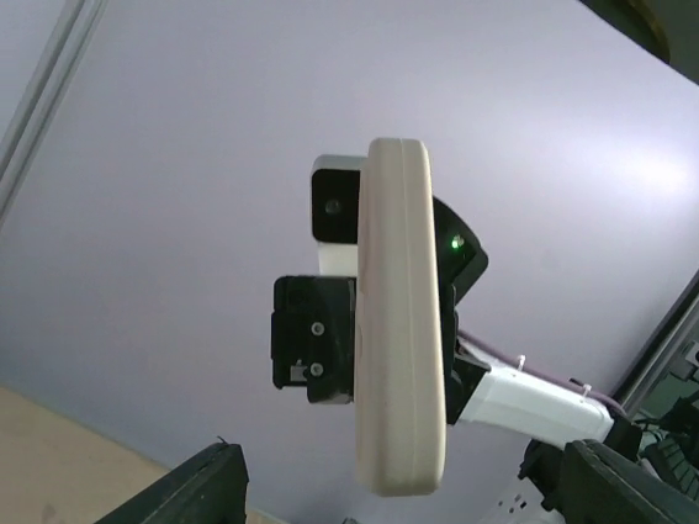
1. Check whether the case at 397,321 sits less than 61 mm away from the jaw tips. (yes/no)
Yes.
